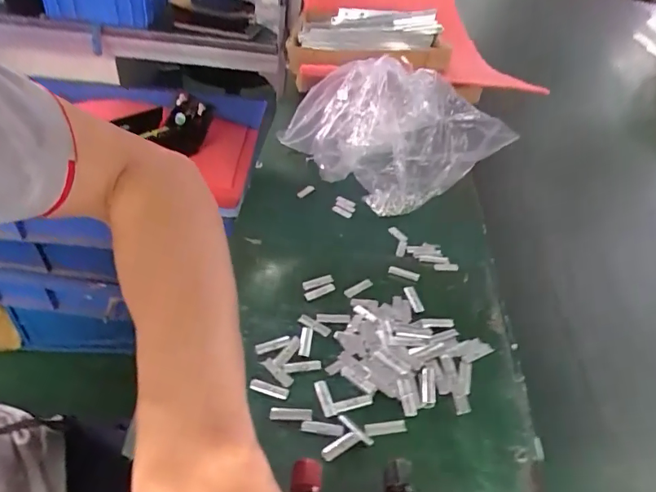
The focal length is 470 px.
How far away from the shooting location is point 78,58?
82.0 cm

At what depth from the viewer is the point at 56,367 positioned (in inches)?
44.74

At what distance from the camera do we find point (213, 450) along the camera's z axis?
0.630 ft

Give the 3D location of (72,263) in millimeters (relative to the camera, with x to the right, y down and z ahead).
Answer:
(-465, 32, 849)

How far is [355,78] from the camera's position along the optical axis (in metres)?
0.536

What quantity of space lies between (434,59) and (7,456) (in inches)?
23.90

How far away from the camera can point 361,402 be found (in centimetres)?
36.7

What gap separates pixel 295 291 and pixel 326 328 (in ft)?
0.174

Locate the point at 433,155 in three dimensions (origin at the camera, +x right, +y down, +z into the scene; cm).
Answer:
(13.0, -11.1, 57.2)

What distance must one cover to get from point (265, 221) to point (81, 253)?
1.444ft

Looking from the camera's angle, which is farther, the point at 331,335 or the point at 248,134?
the point at 248,134

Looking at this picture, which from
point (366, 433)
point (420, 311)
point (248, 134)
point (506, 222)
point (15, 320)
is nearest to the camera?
point (366, 433)

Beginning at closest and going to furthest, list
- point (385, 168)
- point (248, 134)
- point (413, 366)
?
point (413, 366) → point (385, 168) → point (248, 134)

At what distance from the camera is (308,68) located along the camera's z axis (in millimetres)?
567

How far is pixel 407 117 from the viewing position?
55.5 cm

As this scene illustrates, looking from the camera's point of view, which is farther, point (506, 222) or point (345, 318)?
point (506, 222)

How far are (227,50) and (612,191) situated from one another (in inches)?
47.34

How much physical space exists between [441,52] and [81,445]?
0.606m

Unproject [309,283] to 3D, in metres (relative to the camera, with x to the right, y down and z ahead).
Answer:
(-0.018, 0.036, 0.449)

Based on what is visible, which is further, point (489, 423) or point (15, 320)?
point (15, 320)

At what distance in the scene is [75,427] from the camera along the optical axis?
491mm

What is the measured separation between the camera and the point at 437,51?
1.911ft

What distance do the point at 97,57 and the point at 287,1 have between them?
36.1 cm
